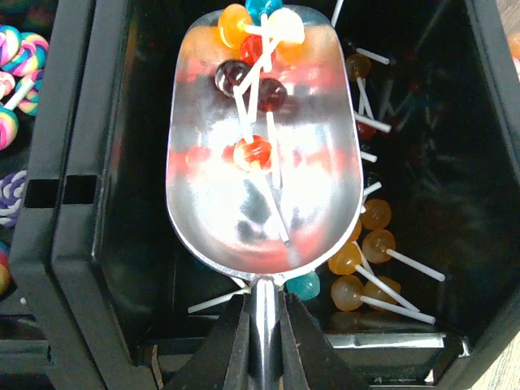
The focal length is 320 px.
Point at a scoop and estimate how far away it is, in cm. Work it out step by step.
Pixel: (221, 215)
Edges: (169, 214), (362, 185)
Apparent size = sqrt((362 - 169)^2 + (214 - 185)^2) = 195 px
Real size: about 5.6 cm
Distance = focal length * real size / apparent size = 320 * 5.6 / 195 = 9.2 cm
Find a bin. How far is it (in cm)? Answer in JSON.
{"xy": [447, 168], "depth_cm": 10.8}
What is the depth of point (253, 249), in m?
0.097
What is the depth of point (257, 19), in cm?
12.5
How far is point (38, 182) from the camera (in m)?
0.074
